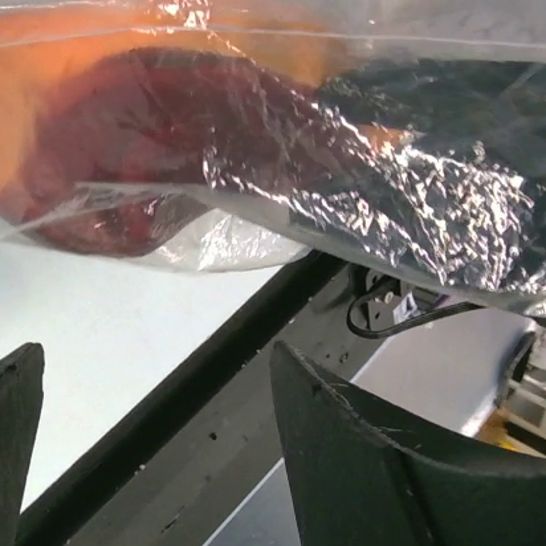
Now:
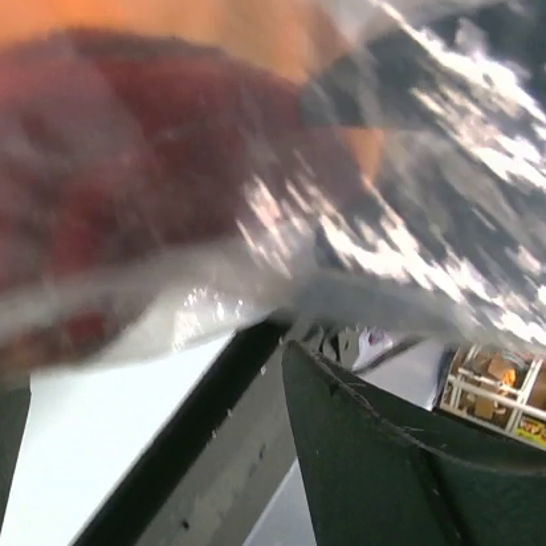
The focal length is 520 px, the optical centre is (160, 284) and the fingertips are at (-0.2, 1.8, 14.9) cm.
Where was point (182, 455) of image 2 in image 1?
[215, 376]
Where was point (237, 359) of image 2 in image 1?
[280, 295]
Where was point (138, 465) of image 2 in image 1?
[177, 371]
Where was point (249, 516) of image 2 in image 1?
[272, 448]
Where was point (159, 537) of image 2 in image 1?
[190, 441]
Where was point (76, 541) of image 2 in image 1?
[119, 421]
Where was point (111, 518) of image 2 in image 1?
[151, 409]
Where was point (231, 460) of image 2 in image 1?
[257, 392]
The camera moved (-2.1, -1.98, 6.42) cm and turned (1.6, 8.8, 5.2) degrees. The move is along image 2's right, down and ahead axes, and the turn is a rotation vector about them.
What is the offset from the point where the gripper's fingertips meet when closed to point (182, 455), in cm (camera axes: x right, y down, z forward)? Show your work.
In image 1: (215, 376)
Lens distortion: small
With the camera's turn undone = (215, 376) rotated by (-1.6, -8.8, -5.2) degrees = (144, 389)
Disparity in y = 389 - 455 = -66 px
Pixels from centre = 389 - 284 = 105 px
Depth = (focal length * move down - pixels from centre * move ahead) / disparity = (520 * (-1.98) - 105 * 6.42) / (-66) = (-1029.6 - 674.1) / (-66) = -1703.7 / (-66) = 25.8 cm
Right of the camera = (x - centre x) * depth / focal length = (182 - 160) * 25.8 / 520 = 1.1 cm
Down from the camera = (y - centre y) * depth / focal length = (455 - 284) * 25.8 / 520 = 8.5 cm
Offset = (right, down, depth) - fingertips = (1.1, 8.5, 25.8) - (-0.2, 1.8, 14.9) = (1.3, 6.7, 10.9) cm
Would the fingertips close on that exact spot? no
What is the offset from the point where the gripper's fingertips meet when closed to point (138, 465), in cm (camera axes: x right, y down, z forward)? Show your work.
In image 1: (177, 371)
Lens distortion: small
With the camera's turn undone = (177, 371) rotated by (-1.6, -8.8, -5.2) degrees = (105, 388)
Disparity in y = 388 - 465 = -77 px
Pixels from centre = 388 - 284 = 104 px
Depth = (focal length * move down - pixels from centre * move ahead) / disparity = (520 * (-1.98) - 104 * 6.42) / (-77) = (-1029.6 - 667.68) / (-77) = -1697.28 / (-77) = 22.0 cm
Right of the camera = (x - centre x) * depth / focal length = (138 - 160) * 22.0 / 520 = -0.9 cm
Down from the camera = (y - centre y) * depth / focal length = (465 - 284) * 22.0 / 520 = 7.7 cm
Offset = (right, down, depth) - fingertips = (-0.9, 7.7, 22.0) - (-0.2, 1.8, 14.9) = (-0.7, 5.9, 7.1) cm
Would the fingertips close on that exact spot? no
